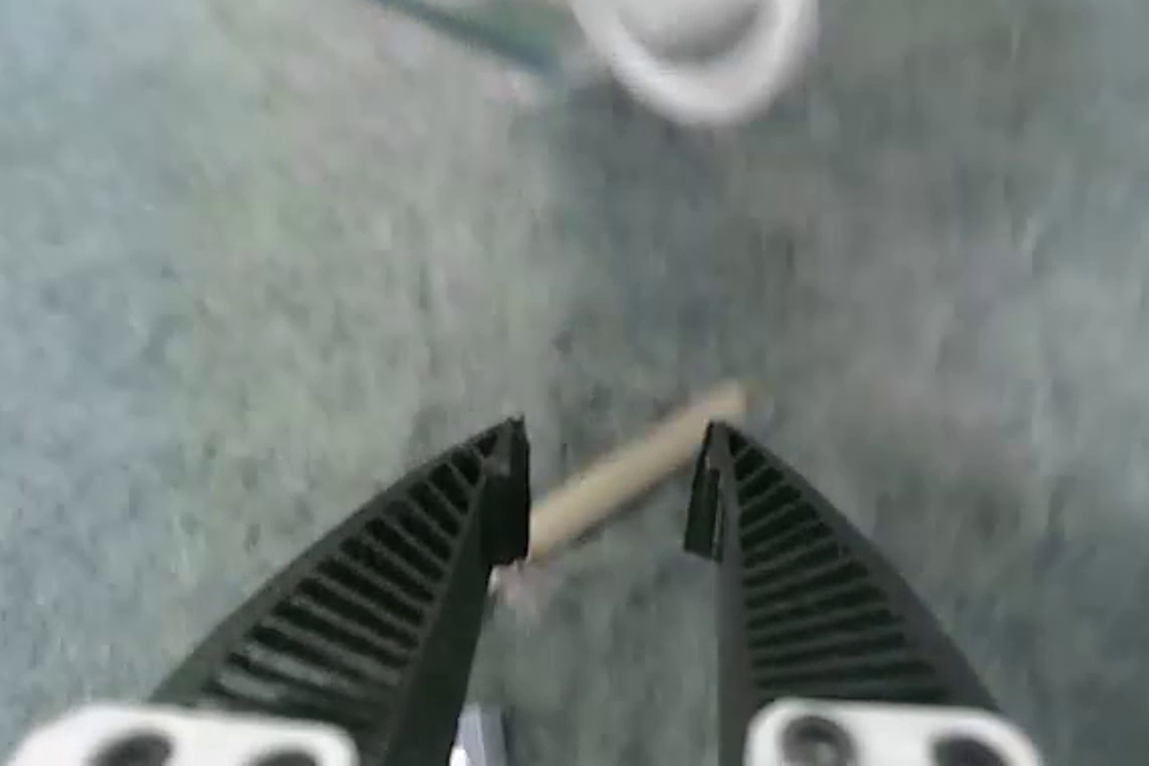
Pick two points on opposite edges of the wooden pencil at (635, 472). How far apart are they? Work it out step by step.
Real span ≈ 1.4 cm
Endpoints: (617, 445), (648, 492)
Span in the image = sqrt((648 - 617)^2 + (492 - 445)^2) = 56 px
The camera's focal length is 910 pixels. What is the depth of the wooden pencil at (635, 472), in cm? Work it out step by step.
Distance from the camera = focal length * real span / span in the image = 910 * 1.4 / 56 = 22.8 cm
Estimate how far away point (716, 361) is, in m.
0.23
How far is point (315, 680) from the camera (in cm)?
8.3
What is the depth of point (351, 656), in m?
0.09
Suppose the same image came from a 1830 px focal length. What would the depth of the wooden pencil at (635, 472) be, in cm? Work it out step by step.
Distance from the camera = focal length * real span / span in the image = 1830 * 1.4 / 56 = 45.8 cm
